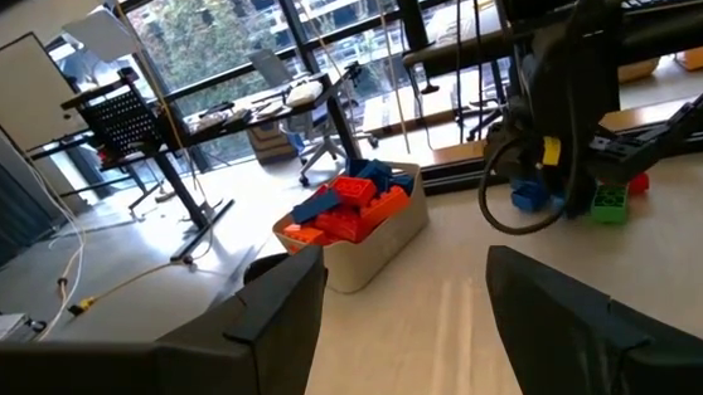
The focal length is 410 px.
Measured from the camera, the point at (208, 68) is 341.7 cm away.
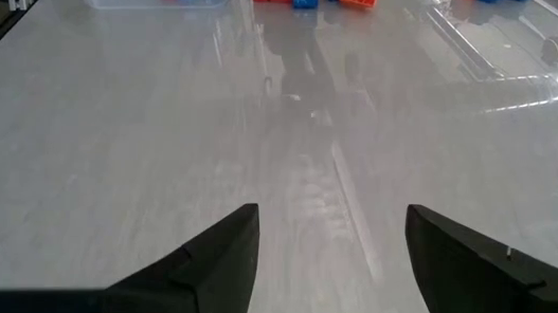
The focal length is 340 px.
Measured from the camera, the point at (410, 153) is 26.6 cm away.
